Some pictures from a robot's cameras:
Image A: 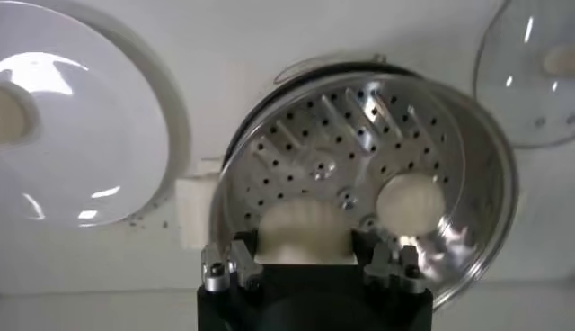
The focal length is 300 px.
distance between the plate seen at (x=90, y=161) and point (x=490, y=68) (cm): 61.6
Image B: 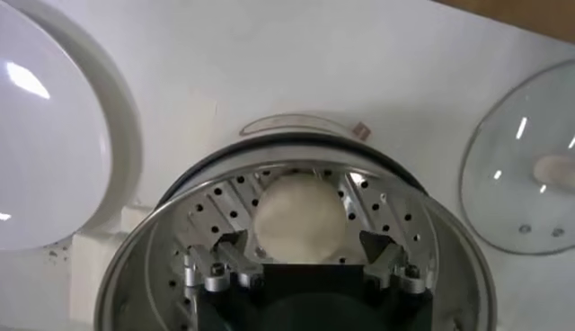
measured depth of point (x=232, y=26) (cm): 34.6
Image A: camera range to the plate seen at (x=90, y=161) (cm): 45.2
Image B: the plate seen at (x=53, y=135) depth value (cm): 37.1
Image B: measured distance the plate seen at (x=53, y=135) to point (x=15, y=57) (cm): 9.3
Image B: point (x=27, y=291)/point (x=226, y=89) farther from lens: point (x=27, y=291)
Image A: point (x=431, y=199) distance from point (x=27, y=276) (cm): 68.1
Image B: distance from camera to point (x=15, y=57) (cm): 33.9
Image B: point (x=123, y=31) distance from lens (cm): 34.1
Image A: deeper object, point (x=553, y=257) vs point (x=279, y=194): point (x=553, y=257)
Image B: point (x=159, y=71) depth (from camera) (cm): 35.7
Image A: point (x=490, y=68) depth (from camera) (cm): 43.6
